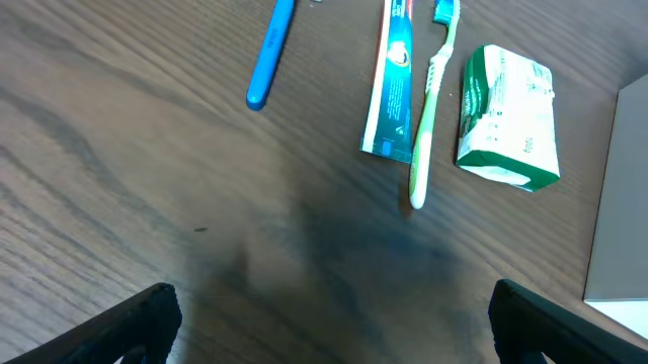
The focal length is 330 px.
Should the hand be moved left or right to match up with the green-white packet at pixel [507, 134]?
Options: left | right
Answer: right
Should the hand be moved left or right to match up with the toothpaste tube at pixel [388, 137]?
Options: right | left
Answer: right
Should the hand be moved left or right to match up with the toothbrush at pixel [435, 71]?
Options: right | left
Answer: right
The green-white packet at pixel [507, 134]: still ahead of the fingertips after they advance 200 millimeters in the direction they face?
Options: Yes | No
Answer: No
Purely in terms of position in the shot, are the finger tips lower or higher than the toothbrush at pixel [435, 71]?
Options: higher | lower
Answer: lower
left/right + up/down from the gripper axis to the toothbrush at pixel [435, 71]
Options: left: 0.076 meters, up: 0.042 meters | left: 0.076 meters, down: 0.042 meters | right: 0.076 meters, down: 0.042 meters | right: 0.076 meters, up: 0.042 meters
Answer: right: 0.076 meters, up: 0.042 meters
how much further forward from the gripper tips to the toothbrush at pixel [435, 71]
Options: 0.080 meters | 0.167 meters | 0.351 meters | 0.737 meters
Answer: 0.167 meters
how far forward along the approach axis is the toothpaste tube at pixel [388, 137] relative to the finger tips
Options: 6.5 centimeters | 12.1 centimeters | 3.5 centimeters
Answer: 12.1 centimeters
